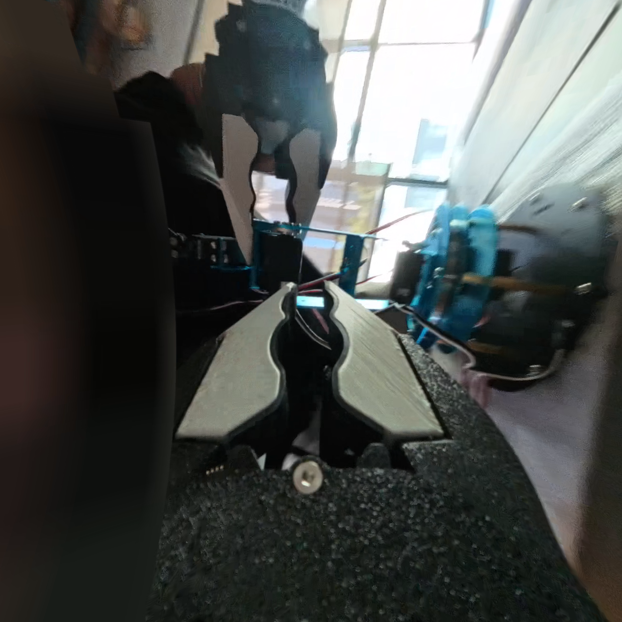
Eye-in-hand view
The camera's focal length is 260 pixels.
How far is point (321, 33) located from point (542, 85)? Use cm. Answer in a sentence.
A straight line from point (321, 33) to point (542, 85) would be 282.1 centimetres long.
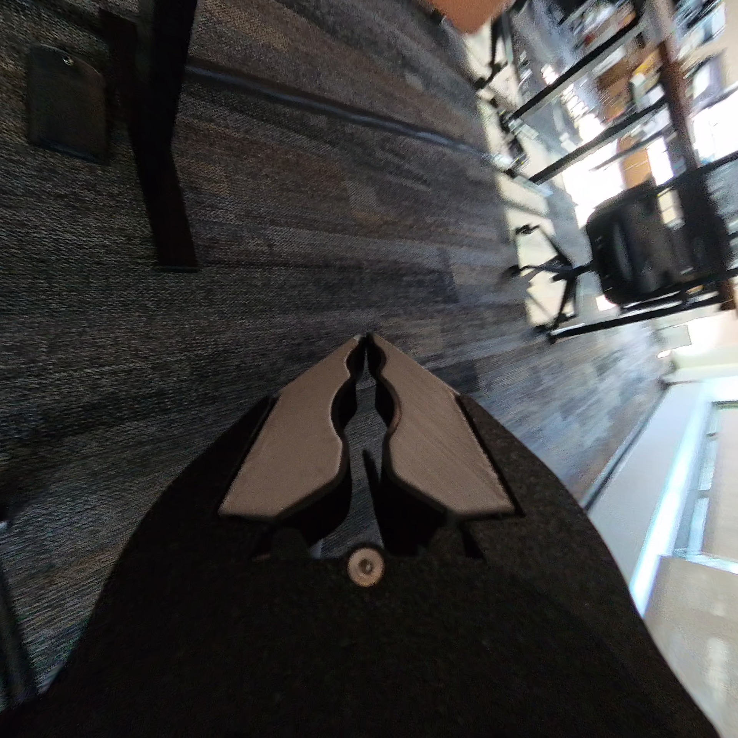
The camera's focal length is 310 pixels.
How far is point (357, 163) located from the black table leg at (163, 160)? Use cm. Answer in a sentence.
A straight line from point (357, 163) to the black table leg at (163, 160) would be 64.5 centimetres long.
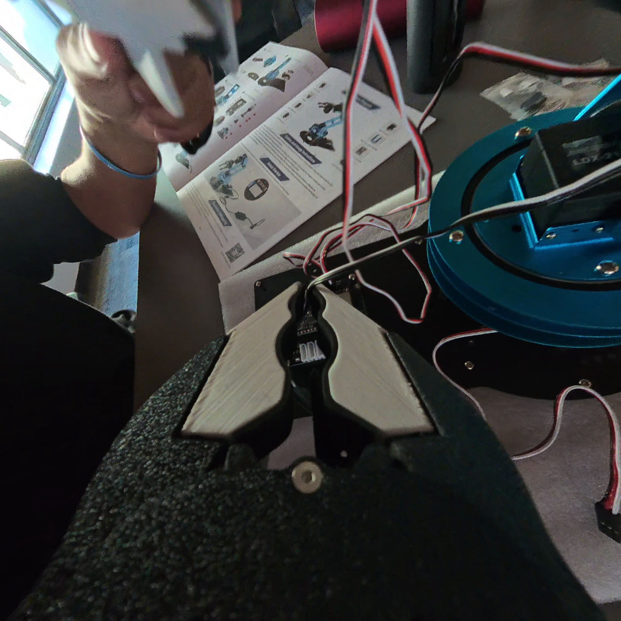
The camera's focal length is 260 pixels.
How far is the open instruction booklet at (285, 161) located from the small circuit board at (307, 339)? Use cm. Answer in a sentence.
A straight line from the open instruction booklet at (285, 161) to the small circuit board at (307, 339) would be 25.5 centimetres long.
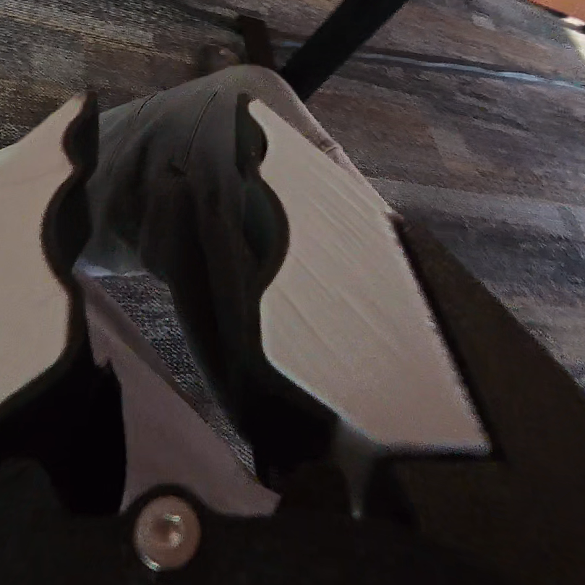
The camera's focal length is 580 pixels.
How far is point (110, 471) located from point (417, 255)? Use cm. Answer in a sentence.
A straight line from point (110, 471) to point (417, 255) would be 21.5 centimetres long.
